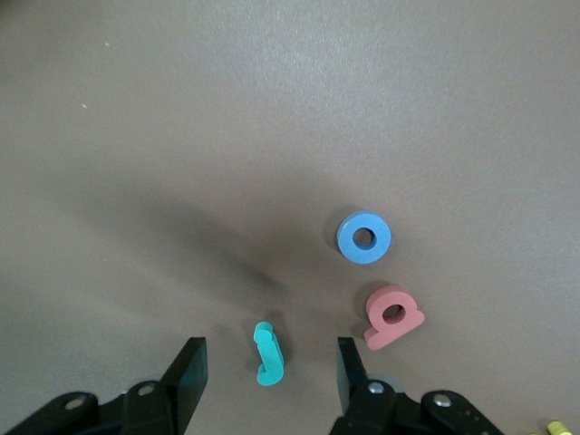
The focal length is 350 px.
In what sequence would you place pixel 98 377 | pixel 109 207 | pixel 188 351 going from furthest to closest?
pixel 98 377, pixel 109 207, pixel 188 351

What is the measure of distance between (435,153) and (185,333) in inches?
6.08

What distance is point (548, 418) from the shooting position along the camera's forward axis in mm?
197

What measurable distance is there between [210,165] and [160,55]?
5.2 cm

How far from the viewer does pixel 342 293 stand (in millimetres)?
179

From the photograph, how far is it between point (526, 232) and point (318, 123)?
115mm

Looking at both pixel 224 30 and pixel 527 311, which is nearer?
pixel 224 30

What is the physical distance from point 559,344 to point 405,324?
0.290ft

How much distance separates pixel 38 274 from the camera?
177 millimetres

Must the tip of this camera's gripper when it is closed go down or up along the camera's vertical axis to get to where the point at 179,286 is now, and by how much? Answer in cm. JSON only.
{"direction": "up", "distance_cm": 2.9}

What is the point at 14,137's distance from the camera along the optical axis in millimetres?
161

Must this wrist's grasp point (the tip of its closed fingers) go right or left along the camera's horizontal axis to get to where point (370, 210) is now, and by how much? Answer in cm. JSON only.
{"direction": "right", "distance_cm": 4.8}

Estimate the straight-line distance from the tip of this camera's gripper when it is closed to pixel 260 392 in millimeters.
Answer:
44

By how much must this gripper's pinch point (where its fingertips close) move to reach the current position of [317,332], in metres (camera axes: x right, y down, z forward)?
(0.023, -0.004, 0.020)

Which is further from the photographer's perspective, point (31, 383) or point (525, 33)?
point (31, 383)

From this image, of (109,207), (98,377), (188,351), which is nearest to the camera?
(188,351)

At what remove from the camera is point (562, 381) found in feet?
0.629

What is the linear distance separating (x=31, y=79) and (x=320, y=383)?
0.205 m

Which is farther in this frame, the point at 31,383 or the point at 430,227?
the point at 31,383

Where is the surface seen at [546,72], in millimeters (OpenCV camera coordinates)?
(113, -66, 155)

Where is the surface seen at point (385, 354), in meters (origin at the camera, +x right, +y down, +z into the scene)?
(0.050, 0.072, 0.188)

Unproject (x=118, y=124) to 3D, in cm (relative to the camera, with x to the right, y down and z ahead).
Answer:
(-8.0, -4.4, 16.0)

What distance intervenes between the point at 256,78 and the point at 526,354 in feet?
0.653

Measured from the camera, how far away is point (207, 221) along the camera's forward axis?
0.559 feet

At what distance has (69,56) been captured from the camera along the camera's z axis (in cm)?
15.3

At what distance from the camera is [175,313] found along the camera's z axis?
18.2 centimetres

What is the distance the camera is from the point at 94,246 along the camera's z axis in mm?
173
